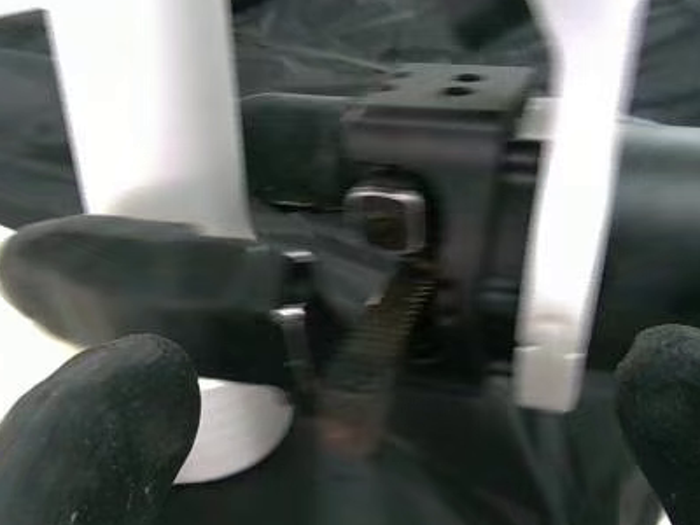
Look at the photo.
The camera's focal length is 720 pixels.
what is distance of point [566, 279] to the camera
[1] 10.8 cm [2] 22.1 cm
[1] 10.8 cm
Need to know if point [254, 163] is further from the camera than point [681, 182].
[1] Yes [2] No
[1] Yes
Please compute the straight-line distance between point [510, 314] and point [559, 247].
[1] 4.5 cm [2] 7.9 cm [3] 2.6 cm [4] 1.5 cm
[4] 1.5 cm
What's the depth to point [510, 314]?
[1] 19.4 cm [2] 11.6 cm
[2] 11.6 cm
